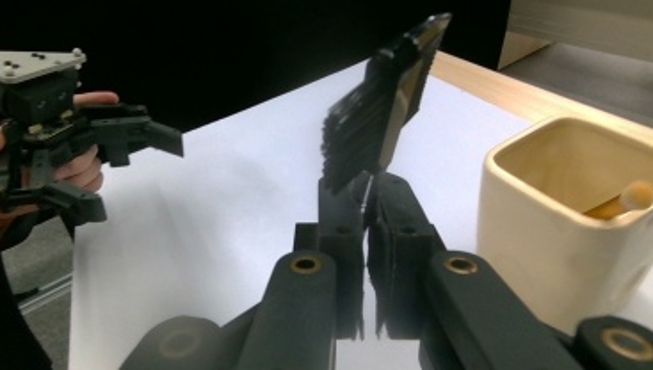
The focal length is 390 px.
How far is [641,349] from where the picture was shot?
0.053 metres

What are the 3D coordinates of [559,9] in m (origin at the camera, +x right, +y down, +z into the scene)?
(0.862, -0.649, 1.408)

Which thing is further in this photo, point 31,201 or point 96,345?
point 96,345

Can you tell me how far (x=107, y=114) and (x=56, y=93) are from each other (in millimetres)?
51

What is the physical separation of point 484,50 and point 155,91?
1.046 meters

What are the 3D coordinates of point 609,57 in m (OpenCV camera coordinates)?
(1.289, -0.581, 1.740)

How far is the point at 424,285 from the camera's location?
0.076 meters

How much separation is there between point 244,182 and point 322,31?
0.697m

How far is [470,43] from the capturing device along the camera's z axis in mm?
1260

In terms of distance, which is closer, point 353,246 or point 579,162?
point 353,246

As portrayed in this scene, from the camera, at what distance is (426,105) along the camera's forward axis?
495 millimetres

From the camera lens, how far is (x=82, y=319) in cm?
33.5

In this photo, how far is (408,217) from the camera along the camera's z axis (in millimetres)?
82

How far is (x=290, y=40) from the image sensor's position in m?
0.973

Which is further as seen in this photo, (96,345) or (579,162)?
(96,345)

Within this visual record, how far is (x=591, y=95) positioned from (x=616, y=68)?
249 mm

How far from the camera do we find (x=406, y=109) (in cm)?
8.8

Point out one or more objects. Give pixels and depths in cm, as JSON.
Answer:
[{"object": "thin flat black stick", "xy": [385, 107], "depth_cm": 8.0}]
